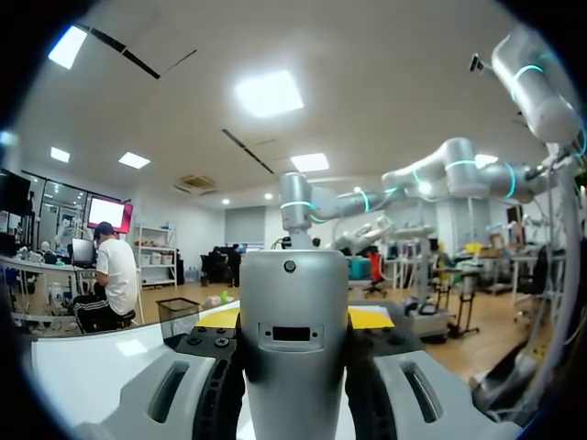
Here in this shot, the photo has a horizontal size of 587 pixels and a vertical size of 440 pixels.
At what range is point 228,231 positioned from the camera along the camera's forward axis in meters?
5.912

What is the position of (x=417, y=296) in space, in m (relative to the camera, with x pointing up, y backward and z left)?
(-0.820, -1.870, -1.406)

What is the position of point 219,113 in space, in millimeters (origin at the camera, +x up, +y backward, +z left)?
(1416, -1974, 977)

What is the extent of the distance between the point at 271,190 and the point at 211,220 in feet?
8.200

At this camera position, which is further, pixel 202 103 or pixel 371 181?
pixel 371 181

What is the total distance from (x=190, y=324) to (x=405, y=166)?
405.2 cm

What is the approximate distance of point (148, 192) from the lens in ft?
12.597

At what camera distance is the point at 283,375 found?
0.065 meters

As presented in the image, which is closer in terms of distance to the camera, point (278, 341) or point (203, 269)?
point (278, 341)

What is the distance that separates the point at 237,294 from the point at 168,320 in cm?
410.0

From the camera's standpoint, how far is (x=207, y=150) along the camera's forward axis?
2.816 m

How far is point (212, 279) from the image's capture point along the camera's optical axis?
523.7cm

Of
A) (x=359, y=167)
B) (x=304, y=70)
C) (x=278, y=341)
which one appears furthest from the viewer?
(x=359, y=167)

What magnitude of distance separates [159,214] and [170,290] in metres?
1.966

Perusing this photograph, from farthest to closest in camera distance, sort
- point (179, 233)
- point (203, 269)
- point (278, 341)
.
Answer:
point (203, 269) > point (179, 233) > point (278, 341)

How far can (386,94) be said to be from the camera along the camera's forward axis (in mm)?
1645

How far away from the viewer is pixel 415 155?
2859 mm

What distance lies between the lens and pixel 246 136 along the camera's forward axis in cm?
255.2

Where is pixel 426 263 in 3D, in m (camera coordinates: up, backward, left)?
(-0.421, -1.852, -1.477)

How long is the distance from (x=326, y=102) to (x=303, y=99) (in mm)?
270

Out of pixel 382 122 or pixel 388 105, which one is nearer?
pixel 388 105

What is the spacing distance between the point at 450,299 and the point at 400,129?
9.627 ft

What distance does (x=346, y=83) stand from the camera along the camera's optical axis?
158.2 cm
